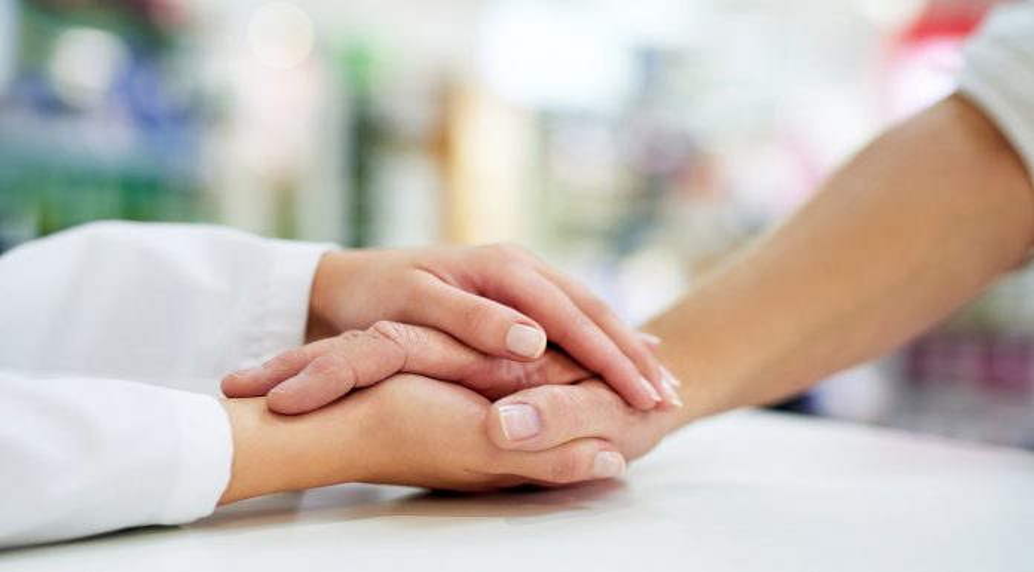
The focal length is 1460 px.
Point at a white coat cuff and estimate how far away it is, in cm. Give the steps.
Position in the image: (198, 456)
Opposite edges: (190, 520), (204, 395)
Size in pixels = sqrt((204 - 190)^2 + (520 - 395)^2) = 126 px
Actual size ≈ 5.6 cm
Depth = focal length * actual size / size in pixels = 1460 * 5.6 / 126 = 64.9 cm
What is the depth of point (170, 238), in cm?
81.7
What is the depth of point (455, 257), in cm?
78.6
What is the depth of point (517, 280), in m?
0.767
